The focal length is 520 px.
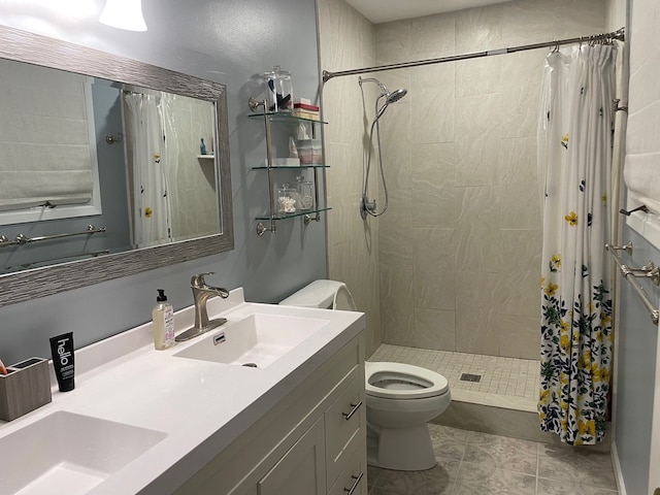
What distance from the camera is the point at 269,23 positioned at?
2254 millimetres

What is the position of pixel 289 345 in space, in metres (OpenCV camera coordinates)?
(-0.15, 0.35, 1.85)

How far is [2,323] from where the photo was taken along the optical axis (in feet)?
3.96

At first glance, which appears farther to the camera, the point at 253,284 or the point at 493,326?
the point at 493,326

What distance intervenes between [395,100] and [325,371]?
194 cm

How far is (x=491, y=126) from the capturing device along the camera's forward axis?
3303mm

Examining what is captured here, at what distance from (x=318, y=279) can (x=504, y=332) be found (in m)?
1.51

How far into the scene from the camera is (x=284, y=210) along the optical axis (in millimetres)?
2328

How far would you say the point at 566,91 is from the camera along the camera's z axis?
2.39m

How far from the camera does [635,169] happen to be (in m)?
1.68

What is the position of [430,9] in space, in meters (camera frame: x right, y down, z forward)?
(0.64, -1.51, 3.27)

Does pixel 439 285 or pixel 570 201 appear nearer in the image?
pixel 570 201

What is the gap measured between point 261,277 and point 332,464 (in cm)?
88

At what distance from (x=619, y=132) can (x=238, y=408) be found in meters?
2.07

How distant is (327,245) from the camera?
2.86 meters

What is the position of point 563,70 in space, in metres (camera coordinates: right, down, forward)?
(1.08, -0.82, 2.40)

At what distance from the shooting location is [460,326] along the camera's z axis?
3.62 meters

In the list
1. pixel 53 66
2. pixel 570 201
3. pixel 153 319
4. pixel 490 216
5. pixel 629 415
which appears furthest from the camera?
pixel 490 216

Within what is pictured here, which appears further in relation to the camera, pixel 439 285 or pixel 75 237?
pixel 439 285

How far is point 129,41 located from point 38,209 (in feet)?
1.90

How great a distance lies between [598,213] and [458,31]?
1.64 meters

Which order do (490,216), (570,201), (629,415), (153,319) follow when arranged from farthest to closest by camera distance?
(490,216)
(570,201)
(629,415)
(153,319)

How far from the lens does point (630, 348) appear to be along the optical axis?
6.54 feet
